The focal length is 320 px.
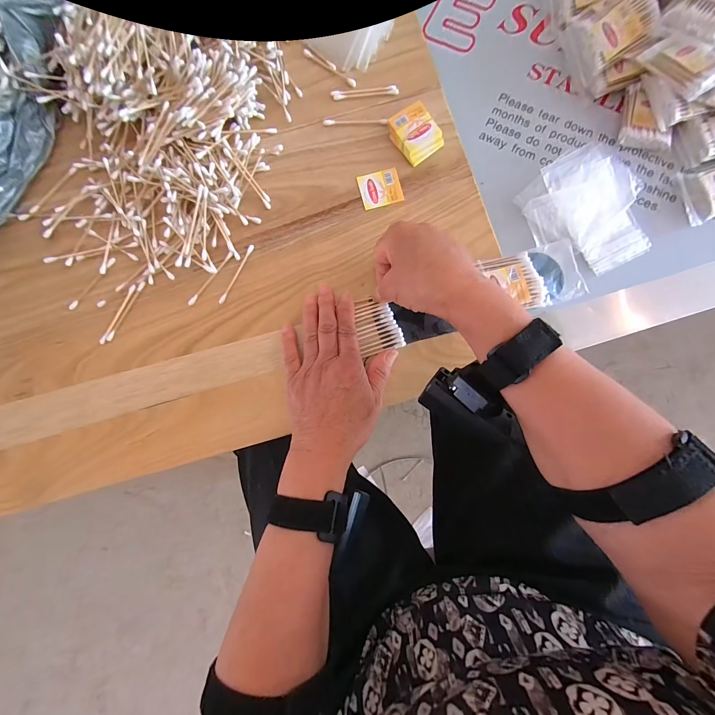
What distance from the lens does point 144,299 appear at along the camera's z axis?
1.112 feet

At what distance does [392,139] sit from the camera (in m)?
0.343

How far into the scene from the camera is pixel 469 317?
224 mm

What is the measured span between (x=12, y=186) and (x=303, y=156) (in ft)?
1.024

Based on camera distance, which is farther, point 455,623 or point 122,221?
point 122,221

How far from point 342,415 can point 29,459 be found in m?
0.338

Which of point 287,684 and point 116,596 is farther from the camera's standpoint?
point 116,596

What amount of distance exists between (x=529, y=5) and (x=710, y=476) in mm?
566

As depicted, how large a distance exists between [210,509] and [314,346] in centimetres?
73.2

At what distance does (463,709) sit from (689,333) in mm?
1043

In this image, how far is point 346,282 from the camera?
333mm

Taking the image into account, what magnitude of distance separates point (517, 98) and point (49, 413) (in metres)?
0.655

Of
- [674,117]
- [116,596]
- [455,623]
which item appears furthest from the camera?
[116,596]

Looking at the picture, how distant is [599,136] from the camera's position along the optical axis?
1.273 feet

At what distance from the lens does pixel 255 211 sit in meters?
0.340

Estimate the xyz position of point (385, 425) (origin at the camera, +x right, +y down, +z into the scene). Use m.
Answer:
(0.071, 0.175, 0.820)

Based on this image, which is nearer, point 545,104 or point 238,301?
point 238,301

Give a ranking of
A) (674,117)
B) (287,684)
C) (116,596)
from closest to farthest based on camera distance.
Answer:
(287,684) → (674,117) → (116,596)

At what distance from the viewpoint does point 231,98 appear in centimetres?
32.5

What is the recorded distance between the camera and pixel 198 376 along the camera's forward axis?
1.088 feet

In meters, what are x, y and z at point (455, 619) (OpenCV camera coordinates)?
(0.076, 0.204, 0.247)

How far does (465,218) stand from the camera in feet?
1.101

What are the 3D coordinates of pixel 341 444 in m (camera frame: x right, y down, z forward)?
(-0.013, 0.073, 0.267)
